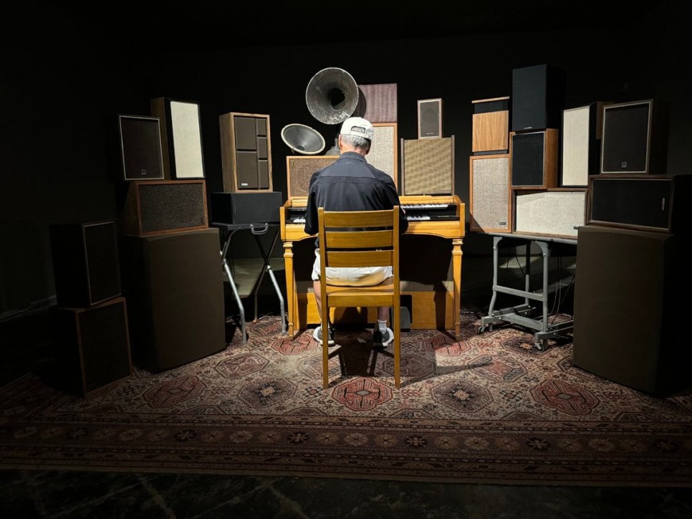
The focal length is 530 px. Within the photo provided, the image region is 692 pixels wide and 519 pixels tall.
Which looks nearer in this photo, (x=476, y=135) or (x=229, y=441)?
(x=229, y=441)

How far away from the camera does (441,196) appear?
11.3ft

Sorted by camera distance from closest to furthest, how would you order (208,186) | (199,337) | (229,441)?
1. (229,441)
2. (199,337)
3. (208,186)

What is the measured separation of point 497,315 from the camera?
3.54m

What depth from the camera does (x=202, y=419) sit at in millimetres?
2316

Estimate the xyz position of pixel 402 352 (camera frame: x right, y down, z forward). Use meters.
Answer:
(0.34, 0.55, 3.12)

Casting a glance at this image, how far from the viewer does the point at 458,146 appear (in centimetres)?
596

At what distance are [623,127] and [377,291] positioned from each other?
4.84 ft

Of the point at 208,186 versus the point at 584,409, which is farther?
the point at 208,186

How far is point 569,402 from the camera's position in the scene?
7.88ft

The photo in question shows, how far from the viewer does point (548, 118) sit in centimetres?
311

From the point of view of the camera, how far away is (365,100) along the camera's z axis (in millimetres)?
3482

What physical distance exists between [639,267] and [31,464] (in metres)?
2.64

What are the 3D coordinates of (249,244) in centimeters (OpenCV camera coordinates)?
(-118, -19, 648)

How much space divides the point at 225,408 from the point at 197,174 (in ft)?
4.44

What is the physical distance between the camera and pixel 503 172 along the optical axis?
335cm

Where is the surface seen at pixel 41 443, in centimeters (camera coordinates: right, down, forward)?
(-123, 74, 214)

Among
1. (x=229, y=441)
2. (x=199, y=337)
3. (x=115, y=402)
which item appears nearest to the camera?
(x=229, y=441)

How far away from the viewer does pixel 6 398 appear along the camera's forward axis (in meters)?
2.56

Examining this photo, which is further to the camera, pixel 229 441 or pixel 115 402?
pixel 115 402

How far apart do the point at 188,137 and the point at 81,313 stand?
3.63ft

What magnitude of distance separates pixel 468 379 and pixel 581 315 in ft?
2.20

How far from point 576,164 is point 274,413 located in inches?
84.9
